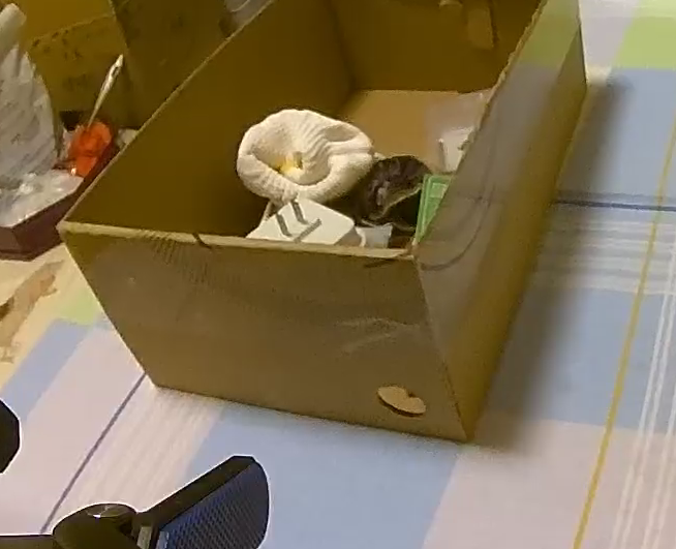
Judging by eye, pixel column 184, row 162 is 484 mm from the camera.
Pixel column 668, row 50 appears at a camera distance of 592 mm.
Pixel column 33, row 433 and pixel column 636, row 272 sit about 395 mm from each other.
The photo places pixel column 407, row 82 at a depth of 636 mm.
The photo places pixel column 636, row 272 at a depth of 427 mm.
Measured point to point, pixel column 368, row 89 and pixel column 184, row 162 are 234 mm apart.
